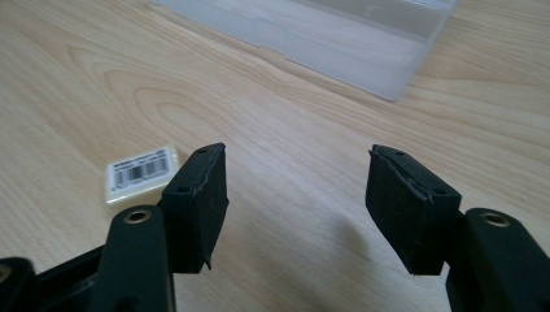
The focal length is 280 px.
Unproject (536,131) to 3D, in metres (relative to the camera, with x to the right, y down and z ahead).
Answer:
(0.131, -0.012, 0.140)

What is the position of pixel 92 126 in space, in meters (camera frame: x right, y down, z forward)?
(-0.101, -0.016, 0.155)

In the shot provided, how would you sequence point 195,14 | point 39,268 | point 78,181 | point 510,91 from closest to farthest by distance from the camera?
point 39,268 → point 78,181 → point 510,91 → point 195,14

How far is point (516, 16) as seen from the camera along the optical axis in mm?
196

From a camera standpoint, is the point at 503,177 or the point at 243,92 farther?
the point at 243,92

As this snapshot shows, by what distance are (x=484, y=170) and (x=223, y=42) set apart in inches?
6.68

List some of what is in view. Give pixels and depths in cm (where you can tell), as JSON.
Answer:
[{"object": "tag", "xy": [142, 172], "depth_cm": 11.7}, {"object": "clear plastic box", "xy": [337, 33]}]

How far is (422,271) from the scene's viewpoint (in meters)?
0.072

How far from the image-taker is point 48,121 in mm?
159

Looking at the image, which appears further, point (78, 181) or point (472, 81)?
point (472, 81)

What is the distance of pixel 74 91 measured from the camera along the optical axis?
0.565 feet

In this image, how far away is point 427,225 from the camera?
68mm

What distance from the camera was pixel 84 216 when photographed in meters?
0.125

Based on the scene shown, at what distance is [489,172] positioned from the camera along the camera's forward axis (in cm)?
12.9

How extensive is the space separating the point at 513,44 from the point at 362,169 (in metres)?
0.143

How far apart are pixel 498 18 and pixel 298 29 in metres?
0.139

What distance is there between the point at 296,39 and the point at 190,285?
0.138 meters

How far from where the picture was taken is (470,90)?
15.8 cm
